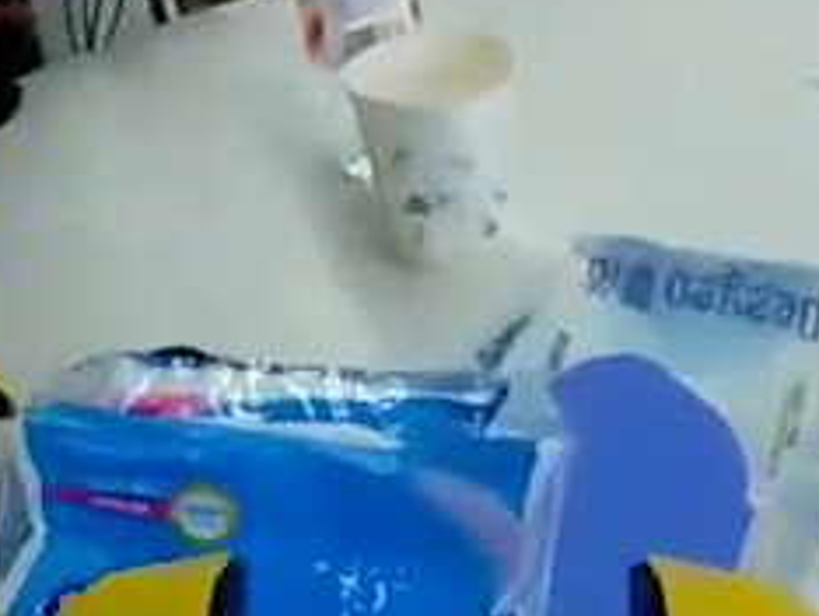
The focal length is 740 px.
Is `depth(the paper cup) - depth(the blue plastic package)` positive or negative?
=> positive
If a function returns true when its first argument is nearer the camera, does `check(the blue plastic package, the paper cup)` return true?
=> yes
